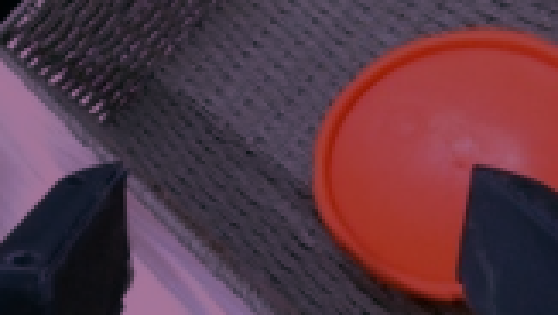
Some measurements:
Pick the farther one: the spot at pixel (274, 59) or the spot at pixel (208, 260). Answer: spot at pixel (274, 59)
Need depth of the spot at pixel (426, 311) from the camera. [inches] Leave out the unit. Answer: 10.7
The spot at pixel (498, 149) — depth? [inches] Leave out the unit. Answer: 11.1
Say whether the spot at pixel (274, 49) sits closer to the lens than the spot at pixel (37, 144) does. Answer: Yes.
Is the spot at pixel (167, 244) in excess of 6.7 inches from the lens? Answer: Yes.
